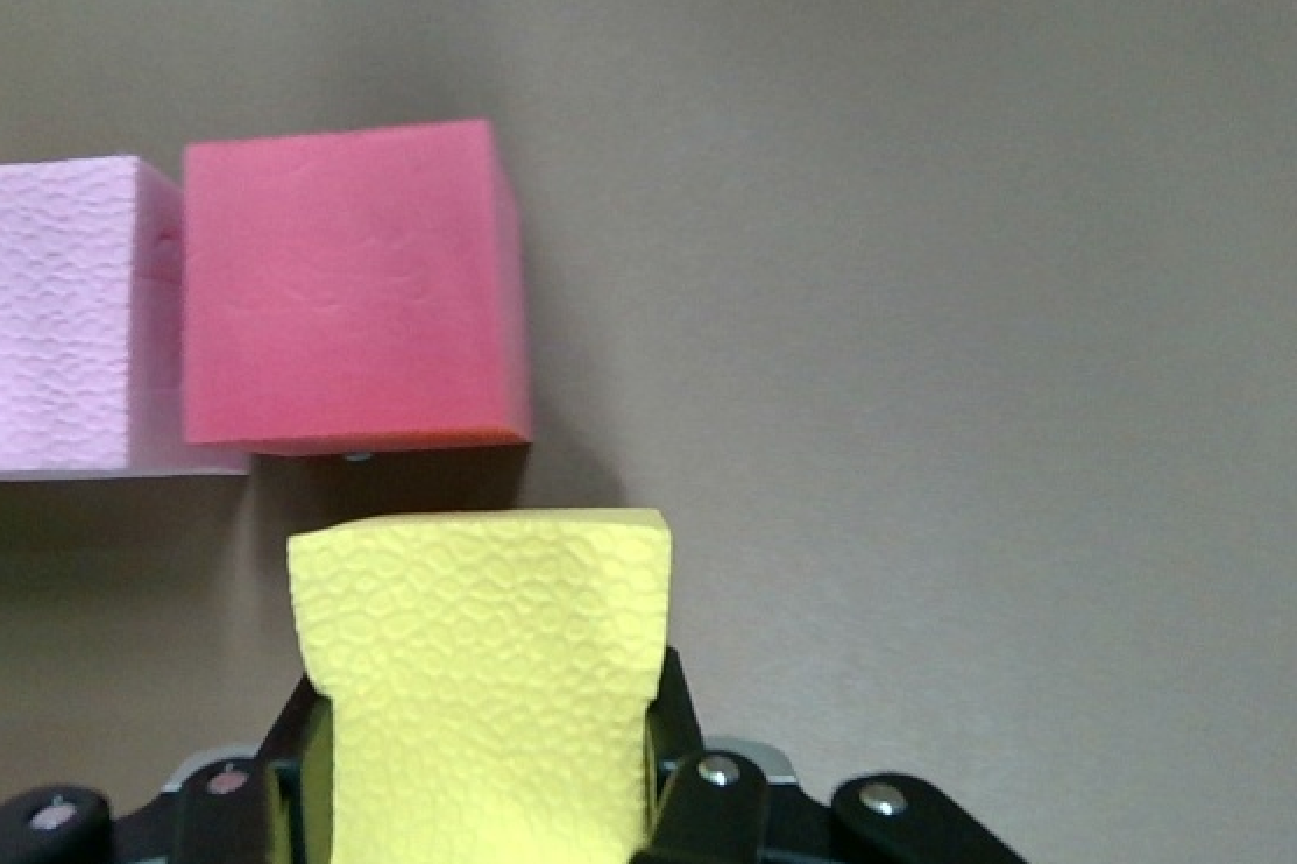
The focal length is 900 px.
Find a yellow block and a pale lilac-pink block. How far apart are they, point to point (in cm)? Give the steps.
Yellow block: pixel (483, 648), depth ≈ 13.2 cm
Pale lilac-pink block: pixel (1, 336), depth ≈ 16.1 cm
Gap across the image ≈ 10.1 cm
Depth gap = 16.1 − 13.2 = 2.9 cm
Straight-line distance = √(gap across the image² + depth gap²) = √(10.1² + 2.9²) = 10.5 cm
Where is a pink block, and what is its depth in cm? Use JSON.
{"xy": [352, 259], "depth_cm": 16.5}
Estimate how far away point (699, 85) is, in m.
0.232
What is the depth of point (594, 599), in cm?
13.2
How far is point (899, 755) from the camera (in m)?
0.206
